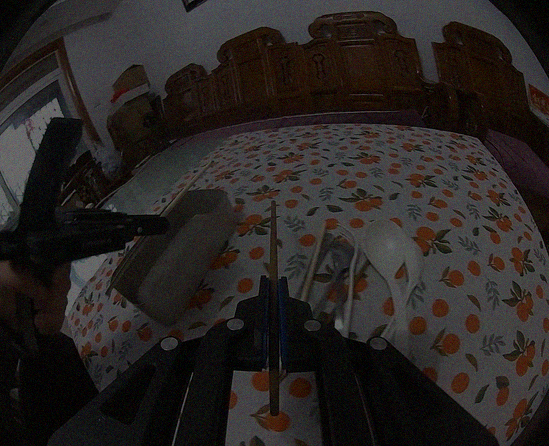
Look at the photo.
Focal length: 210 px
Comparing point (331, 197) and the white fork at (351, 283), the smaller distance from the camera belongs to the white fork at (351, 283).
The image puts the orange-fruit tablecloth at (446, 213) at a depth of 23cm.
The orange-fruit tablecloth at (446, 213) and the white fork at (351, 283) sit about 19cm from each other.
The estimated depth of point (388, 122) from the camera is 77cm.
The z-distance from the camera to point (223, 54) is 110cm.
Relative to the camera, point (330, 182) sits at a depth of 34cm.
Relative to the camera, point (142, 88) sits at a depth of 142cm.
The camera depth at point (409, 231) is 23cm.
